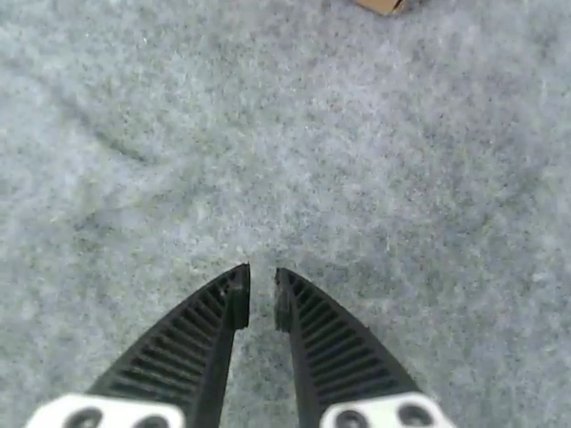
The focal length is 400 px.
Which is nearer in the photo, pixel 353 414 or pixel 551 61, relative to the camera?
pixel 353 414

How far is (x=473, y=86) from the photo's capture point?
158 millimetres

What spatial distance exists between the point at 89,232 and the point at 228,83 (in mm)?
71

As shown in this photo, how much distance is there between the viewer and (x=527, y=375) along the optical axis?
14.8 centimetres

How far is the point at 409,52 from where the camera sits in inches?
6.16

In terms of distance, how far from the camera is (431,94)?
15.5 cm

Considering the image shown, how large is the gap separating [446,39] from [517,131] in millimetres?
45

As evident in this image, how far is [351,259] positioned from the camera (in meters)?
0.144

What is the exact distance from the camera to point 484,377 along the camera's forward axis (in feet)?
0.479

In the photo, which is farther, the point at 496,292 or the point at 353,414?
the point at 496,292

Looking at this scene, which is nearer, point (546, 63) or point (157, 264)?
point (157, 264)

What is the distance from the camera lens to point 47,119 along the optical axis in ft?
0.449

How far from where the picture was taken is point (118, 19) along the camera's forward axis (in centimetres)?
14.4

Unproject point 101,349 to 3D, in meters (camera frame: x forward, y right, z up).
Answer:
(0.133, -0.063, -0.044)

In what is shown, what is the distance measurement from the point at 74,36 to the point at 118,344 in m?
0.108

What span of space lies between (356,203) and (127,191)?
0.264 feet

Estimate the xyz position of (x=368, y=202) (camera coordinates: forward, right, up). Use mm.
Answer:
(148, 27, 4)

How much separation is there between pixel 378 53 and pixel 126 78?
0.094 meters

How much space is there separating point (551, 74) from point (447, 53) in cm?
4.5

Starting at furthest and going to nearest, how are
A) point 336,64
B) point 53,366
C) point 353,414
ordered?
point 336,64 → point 53,366 → point 353,414

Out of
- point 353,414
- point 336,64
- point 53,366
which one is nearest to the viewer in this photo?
point 353,414

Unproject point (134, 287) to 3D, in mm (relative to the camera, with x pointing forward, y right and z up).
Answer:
(136, -54, -25)

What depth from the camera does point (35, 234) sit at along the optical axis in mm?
133
